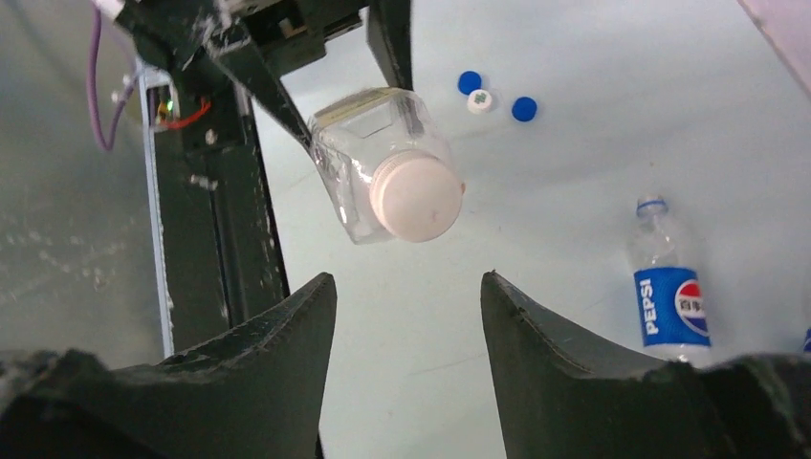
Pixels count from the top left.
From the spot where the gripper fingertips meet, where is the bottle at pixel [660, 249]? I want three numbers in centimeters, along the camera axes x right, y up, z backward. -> (26.8, -0.2, -28.5)
